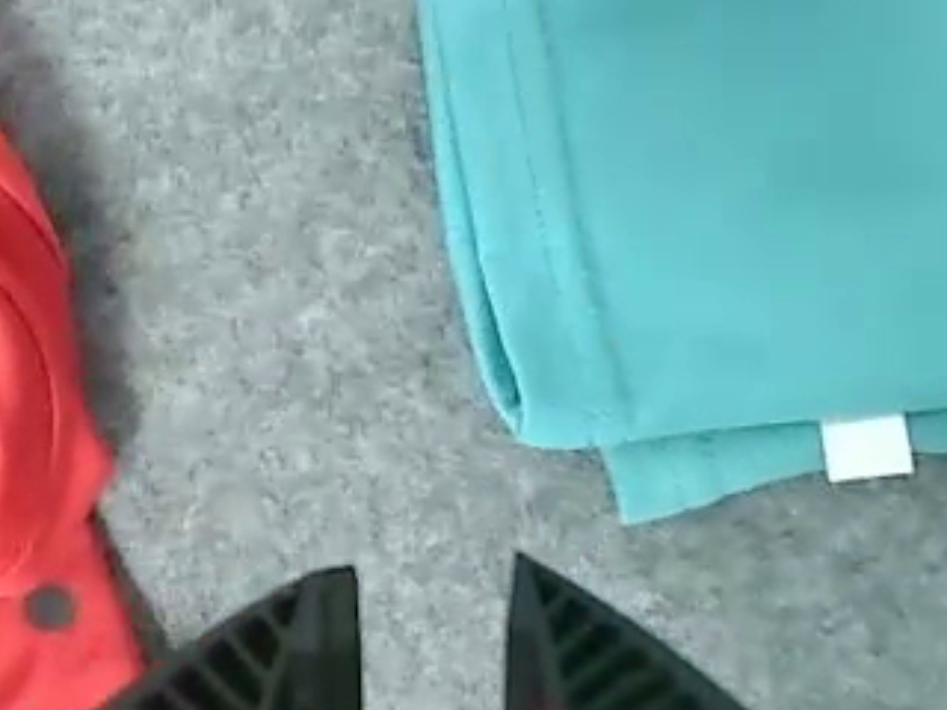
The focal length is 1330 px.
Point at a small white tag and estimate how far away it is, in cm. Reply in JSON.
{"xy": [868, 448], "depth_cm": 22.4}
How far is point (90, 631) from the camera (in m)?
0.242
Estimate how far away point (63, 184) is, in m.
0.251
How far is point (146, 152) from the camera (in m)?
0.249
